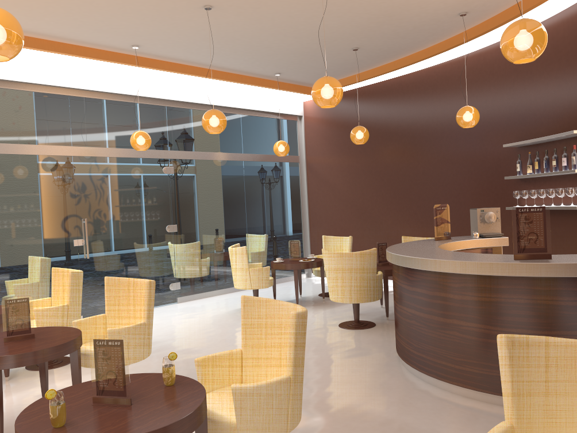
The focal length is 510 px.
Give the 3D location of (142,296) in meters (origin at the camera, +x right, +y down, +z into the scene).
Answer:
(-1.34, 0.73, 4.69)

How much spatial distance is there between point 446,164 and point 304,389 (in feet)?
17.3

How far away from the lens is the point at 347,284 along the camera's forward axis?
6252 mm

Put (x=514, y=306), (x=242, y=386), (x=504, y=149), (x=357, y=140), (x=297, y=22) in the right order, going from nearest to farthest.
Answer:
1. (x=242, y=386)
2. (x=514, y=306)
3. (x=297, y=22)
4. (x=504, y=149)
5. (x=357, y=140)

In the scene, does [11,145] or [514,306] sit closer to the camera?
[514,306]

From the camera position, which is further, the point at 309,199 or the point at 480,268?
the point at 309,199

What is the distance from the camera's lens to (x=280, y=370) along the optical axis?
3213 millimetres

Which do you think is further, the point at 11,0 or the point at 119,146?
the point at 119,146

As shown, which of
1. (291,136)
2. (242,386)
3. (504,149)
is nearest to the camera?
(242,386)

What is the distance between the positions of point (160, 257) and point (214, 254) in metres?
1.11

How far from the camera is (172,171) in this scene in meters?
8.80

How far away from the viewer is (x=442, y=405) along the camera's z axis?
3923mm

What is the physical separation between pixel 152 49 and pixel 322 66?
299cm

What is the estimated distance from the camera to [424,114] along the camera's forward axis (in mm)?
8729

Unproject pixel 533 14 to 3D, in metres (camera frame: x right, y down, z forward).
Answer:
(3.14, -2.59, 6.54)

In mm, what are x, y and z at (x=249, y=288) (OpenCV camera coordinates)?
(-588, 1089, 7730)

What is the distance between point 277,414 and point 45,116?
20.7 ft

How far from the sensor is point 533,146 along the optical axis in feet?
22.6

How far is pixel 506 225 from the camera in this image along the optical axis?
24.4ft

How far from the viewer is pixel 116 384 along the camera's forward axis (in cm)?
247

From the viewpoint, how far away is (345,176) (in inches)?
403

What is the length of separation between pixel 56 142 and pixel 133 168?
1249mm

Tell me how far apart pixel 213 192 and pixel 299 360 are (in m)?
6.84
